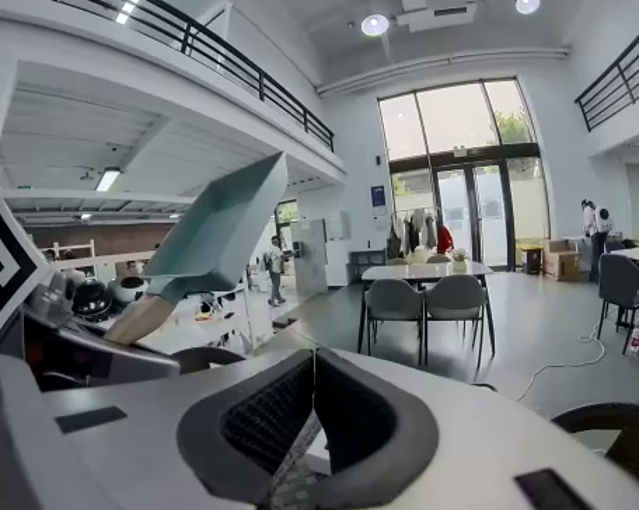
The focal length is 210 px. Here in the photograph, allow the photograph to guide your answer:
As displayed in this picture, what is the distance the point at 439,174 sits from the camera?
4281 millimetres

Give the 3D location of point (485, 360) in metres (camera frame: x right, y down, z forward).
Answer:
(1.451, 0.934, 1.482)

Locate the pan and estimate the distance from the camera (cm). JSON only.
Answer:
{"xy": [217, 231], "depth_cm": 28.7}

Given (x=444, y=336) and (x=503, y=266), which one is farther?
(x=503, y=266)

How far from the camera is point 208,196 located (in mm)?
322

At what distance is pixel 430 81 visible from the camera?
12.669ft

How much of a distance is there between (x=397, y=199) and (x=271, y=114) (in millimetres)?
3417

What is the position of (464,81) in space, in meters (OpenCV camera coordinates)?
(3.521, -4.114, 3.605)

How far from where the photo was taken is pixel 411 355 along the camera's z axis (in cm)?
178.4

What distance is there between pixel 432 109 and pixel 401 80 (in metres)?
1.056

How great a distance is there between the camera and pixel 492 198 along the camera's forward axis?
3.850 m

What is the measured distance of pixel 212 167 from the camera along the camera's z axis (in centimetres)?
351.9

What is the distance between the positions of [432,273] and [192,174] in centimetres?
435.1

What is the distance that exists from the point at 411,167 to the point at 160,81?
4818 mm

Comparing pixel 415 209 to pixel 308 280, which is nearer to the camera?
pixel 415 209

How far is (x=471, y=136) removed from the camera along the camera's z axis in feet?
12.509

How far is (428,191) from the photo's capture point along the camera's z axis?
4.398 metres

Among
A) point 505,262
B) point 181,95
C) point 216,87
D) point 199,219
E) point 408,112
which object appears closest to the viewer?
point 199,219
